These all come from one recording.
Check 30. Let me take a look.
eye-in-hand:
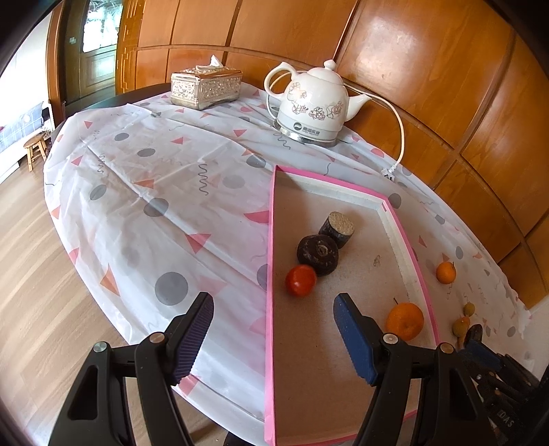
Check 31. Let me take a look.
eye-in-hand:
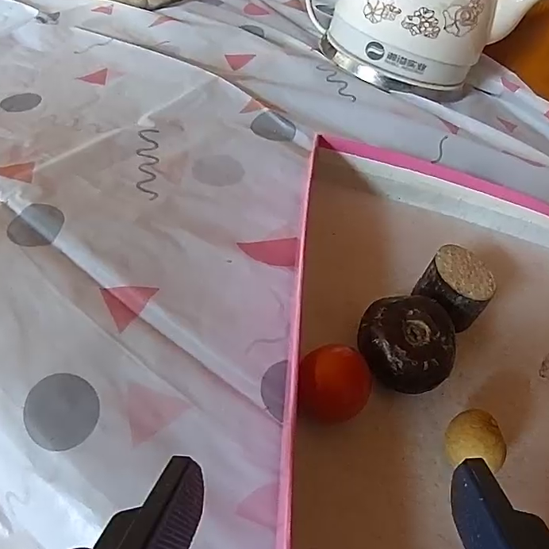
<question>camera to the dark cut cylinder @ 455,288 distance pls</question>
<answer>approximately 21.3 cm</answer>
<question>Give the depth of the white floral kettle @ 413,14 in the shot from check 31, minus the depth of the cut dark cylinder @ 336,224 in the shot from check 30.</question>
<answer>11.6 cm</answer>
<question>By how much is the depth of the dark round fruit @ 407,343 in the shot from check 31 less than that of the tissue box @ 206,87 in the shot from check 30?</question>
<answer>19.7 cm</answer>
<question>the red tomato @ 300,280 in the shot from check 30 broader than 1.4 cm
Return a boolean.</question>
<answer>true</answer>
